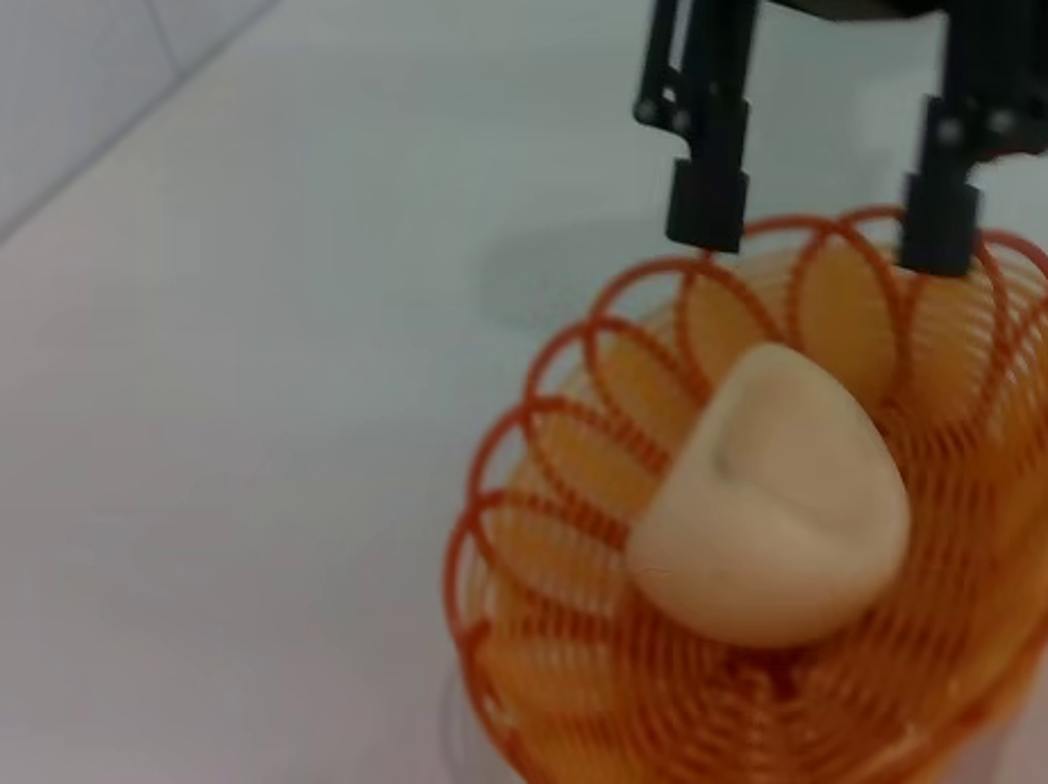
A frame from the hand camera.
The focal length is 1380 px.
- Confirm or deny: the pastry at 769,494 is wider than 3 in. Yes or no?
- no
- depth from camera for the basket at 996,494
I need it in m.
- About 0.317 m from the camera.
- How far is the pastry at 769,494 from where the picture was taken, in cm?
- It's roughly 27.8 cm from the lens.
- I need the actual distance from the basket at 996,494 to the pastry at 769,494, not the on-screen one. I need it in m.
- They're about 0.068 m apart.
